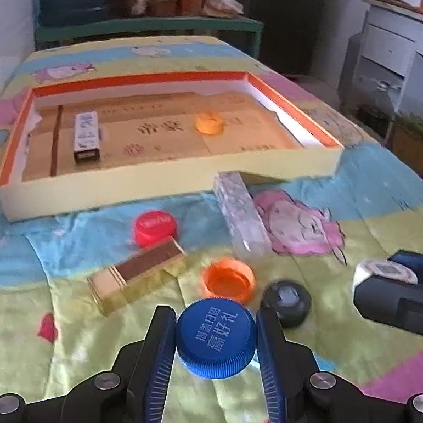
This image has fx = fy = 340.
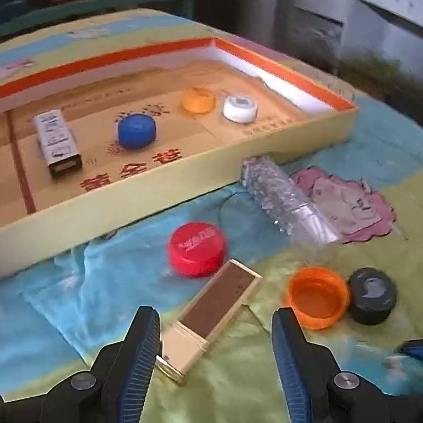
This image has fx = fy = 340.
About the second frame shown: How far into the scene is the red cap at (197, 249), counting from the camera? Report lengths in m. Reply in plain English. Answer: 0.173 metres, roughly.
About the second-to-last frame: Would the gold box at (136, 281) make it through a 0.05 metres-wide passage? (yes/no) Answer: Yes.
